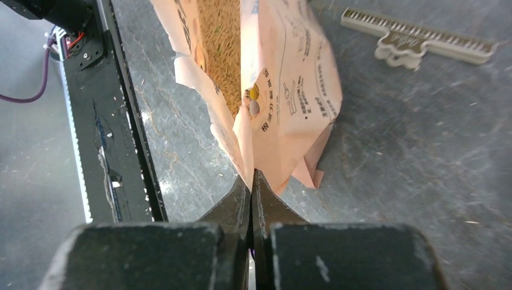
Question: How far does the TCP still need to travel forward to reach the level of the white toothed clip?
Answer: 17.1 cm

Question: To get my fingers lined up with the white toothed clip, which way and how far do I move sideways?
Answer: Right 16.1 cm

